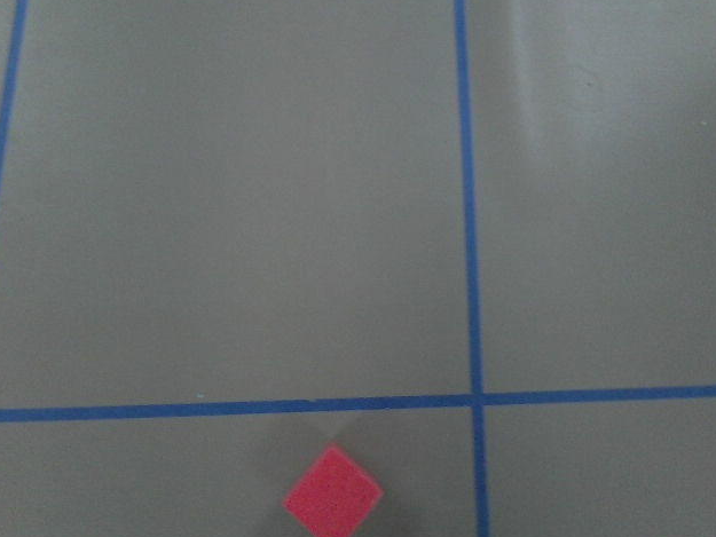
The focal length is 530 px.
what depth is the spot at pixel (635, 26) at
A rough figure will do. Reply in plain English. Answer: It's roughly 50 cm from the lens.
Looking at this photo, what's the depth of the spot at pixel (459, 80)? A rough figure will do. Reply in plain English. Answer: The depth is 48 cm.
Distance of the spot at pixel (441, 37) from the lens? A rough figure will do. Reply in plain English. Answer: The depth is 49 cm.
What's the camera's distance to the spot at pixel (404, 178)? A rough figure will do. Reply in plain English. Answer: Around 46 cm.
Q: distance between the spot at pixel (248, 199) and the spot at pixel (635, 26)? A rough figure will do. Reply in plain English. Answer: Roughly 40 cm in a straight line.
